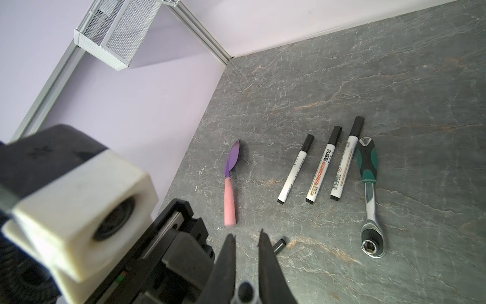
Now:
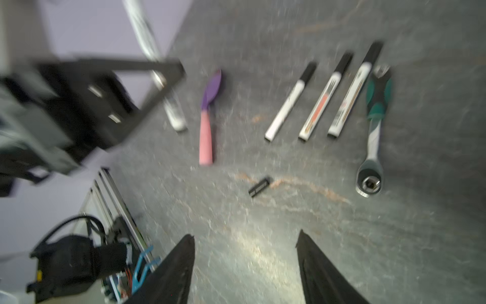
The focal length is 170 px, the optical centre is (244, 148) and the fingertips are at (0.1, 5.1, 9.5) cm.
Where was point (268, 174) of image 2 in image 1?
[284, 234]
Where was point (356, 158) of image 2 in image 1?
[359, 219]
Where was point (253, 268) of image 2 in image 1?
out of view
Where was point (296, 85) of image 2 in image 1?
[299, 153]
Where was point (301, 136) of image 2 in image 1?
[309, 198]
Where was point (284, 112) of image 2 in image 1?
[292, 176]
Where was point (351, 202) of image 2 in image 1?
[362, 263]
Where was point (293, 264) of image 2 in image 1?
out of view
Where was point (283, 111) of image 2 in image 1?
[291, 175]
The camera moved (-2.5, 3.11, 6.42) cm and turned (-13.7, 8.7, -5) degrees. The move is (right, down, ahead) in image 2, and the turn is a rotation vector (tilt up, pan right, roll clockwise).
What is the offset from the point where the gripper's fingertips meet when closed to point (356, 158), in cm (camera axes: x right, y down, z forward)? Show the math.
In image 1: (359, 219)
Lens distortion: small
With the camera's turn undone = (359, 219) rotated by (13.7, -8.7, 5) degrees = (315, 178)
Disparity in x = 315 - 356 = -41 px
Pixels from centre = 315 - 244 = 71 px
Depth = (focal length * move right - pixels from centre * move ahead) / disparity = (170 * (-2.5) - 71 * 6.42) / (-41) = (-425 - 455.82) / (-41) = -880.82 / (-41) = 21.5 cm
Right of the camera = (x - centre x) * depth / focal length = (356 - 244) * 21.5 / 170 = 14.2 cm
Down from the camera = (y - centre y) * depth / focal length = (158 - 148) * 21.5 / 170 = 1.3 cm
From the fingertips = (right, down, depth) - fingertips = (14.2, 1.3, 21.5) - (0.1, 5.1, 9.5) = (14.1, -3.8, 12.0) cm
Between the fingers? no
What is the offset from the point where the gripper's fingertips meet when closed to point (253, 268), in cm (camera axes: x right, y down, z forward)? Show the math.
In image 1: out of view, so can't triangulate
Depth by eye: about 25.2 cm
Right of the camera: about 1.4 cm
Down from the camera: about 16.6 cm
From the fingertips = (right, down, depth) - fingertips = (1.4, 16.6, 25.2) - (0.1, 5.1, 9.5) = (1.3, 11.5, 15.7) cm
Between the fingers? no
